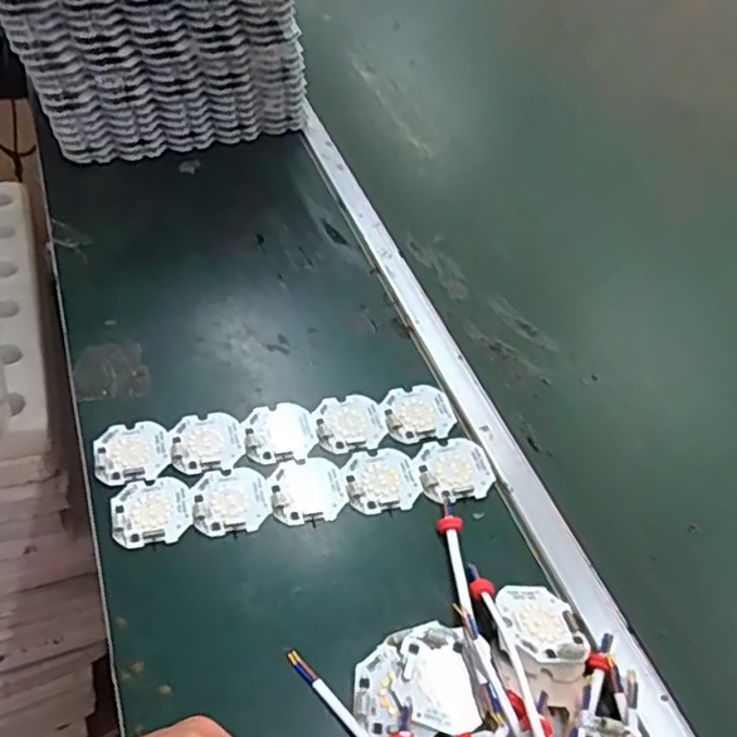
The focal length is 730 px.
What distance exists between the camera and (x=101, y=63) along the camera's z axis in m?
0.617

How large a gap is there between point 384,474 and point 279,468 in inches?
2.62

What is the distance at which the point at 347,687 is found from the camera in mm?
359

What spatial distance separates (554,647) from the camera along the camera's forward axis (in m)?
0.384

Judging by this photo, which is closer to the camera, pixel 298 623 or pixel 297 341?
pixel 298 623

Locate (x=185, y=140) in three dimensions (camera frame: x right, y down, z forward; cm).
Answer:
(-17.4, -21.4, 69.8)

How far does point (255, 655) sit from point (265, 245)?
35.4 centimetres

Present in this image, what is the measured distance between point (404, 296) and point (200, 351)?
0.165m

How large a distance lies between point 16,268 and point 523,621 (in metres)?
0.572

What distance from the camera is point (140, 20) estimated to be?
60.4 centimetres

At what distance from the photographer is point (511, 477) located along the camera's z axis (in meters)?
0.471

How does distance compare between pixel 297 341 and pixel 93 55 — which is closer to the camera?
pixel 297 341

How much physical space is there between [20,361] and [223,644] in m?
0.365

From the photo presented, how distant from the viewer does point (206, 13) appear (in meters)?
0.618

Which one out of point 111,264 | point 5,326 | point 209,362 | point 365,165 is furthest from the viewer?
point 365,165

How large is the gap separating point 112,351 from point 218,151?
0.288m

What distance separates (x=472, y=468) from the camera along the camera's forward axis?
471mm

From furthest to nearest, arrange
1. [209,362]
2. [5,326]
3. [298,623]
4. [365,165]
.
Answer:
1. [365,165]
2. [5,326]
3. [209,362]
4. [298,623]

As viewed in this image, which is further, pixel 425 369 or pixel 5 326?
pixel 5 326

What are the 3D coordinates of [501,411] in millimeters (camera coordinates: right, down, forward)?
(90, 31, 514)

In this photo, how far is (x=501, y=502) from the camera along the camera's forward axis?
1.505 ft

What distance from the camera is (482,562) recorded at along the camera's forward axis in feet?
1.391

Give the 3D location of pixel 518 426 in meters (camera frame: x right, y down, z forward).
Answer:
(0.102, 0.041, 0.509)
